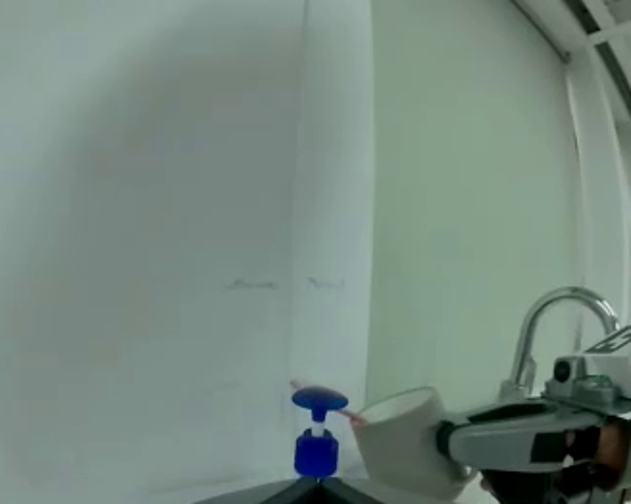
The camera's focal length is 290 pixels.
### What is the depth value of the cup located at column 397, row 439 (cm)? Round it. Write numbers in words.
Seventeen centimetres.

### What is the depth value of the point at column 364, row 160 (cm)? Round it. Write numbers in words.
Thirty-four centimetres.

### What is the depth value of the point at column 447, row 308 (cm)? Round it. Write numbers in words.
Forty-eight centimetres.

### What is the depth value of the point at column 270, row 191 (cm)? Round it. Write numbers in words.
Twenty-nine centimetres.

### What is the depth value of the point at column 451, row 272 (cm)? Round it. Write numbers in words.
Fifty centimetres.

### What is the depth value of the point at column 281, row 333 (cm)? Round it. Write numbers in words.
Twenty-seven centimetres.

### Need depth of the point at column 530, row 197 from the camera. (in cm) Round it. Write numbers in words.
Seventy-three centimetres.

